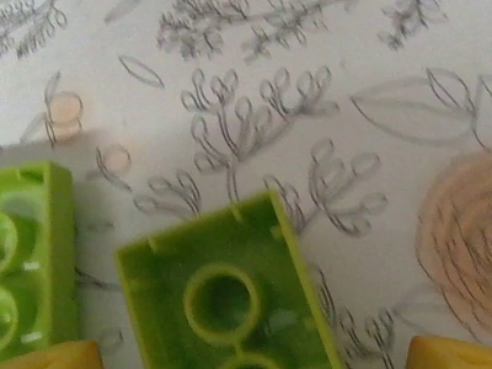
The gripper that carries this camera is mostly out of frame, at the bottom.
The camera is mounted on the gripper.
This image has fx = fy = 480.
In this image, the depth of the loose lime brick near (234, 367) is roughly 9.3 cm.
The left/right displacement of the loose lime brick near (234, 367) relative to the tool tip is 0.4 cm to the left.
